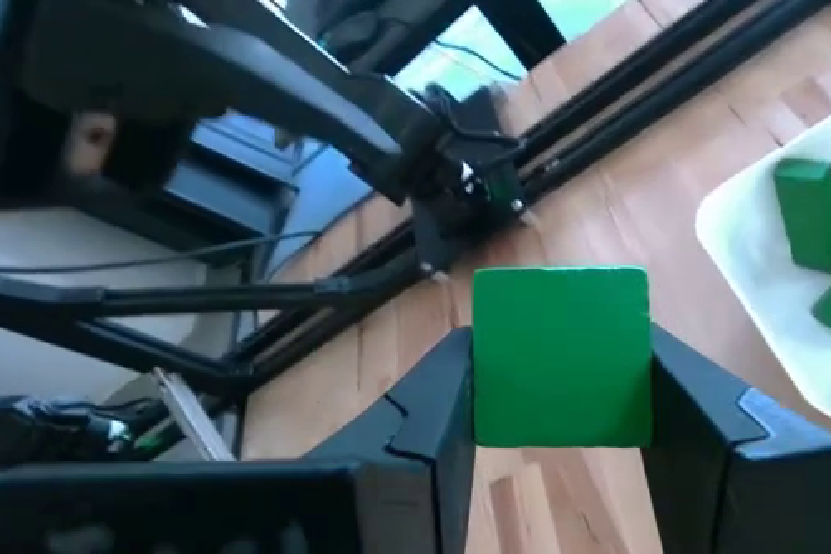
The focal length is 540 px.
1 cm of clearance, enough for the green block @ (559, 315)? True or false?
False

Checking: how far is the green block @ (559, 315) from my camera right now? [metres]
0.094 m

